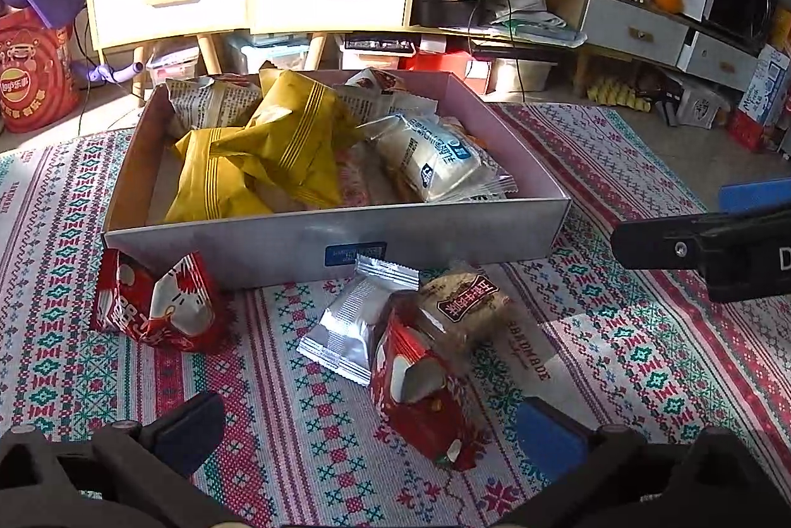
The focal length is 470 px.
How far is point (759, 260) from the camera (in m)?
0.092
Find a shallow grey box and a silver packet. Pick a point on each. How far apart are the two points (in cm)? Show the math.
Shallow grey box: pixel (430, 231), depth ~ 24.0 cm
Silver packet: pixel (354, 325), depth ~ 20.3 cm
Offset across the image ~ 5.9 cm
Depth offset = 24.0 - 20.3 = 3.7 cm
Total distance = sqrt(offset across the image**2 + depth offset**2) = sqrt(5.9**2 + 3.7**2) = 7.0 cm
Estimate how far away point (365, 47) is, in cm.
108.9
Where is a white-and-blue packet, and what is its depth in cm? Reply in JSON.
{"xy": [430, 161], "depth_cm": 25.7}
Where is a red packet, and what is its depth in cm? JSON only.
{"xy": [158, 306], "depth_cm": 19.4}
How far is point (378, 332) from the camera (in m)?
0.200
